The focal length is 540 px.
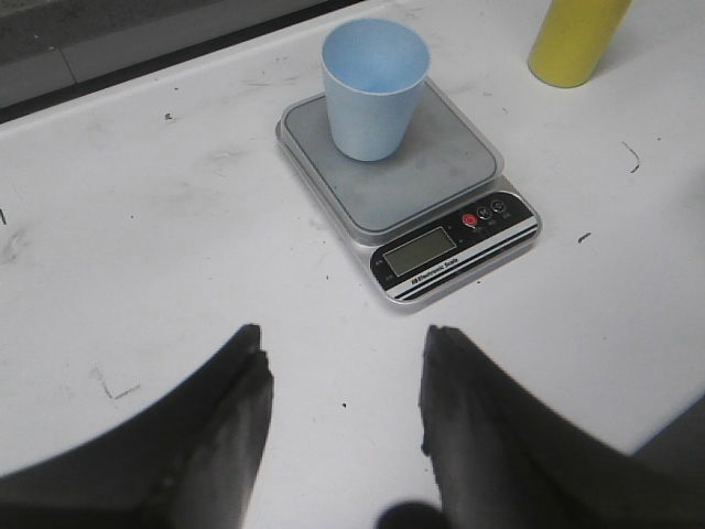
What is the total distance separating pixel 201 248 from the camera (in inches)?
16.51

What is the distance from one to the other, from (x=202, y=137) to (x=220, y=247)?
116 millimetres

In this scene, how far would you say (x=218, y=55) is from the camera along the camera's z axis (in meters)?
0.534

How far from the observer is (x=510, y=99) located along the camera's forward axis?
525 millimetres

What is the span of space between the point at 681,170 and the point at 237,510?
1.699 feet

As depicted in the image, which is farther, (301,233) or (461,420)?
(301,233)

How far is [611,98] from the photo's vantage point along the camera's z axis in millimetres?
535

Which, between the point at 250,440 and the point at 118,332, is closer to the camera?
the point at 250,440

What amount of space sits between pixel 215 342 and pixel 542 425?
12.92 inches

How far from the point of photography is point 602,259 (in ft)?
1.428

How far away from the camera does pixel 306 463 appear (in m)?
0.342

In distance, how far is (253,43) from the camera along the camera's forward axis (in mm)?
546

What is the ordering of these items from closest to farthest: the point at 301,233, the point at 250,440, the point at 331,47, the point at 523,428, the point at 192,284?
the point at 523,428 < the point at 250,440 < the point at 331,47 < the point at 192,284 < the point at 301,233

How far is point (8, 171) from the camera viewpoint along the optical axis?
1.466 ft

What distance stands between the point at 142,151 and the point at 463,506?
0.439 m

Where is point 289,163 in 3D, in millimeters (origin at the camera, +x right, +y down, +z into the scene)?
(-56, -66, 468)

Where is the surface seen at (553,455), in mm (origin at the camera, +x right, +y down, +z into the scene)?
(27, 29, 72)

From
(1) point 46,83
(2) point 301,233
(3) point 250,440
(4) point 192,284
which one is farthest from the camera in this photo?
(1) point 46,83

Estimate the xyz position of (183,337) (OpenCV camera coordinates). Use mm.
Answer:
(-120, 69, 381)

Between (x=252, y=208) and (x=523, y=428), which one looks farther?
(x=252, y=208)

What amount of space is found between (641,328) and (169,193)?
0.382m

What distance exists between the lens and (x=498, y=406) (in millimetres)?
86

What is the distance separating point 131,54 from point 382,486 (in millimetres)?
424
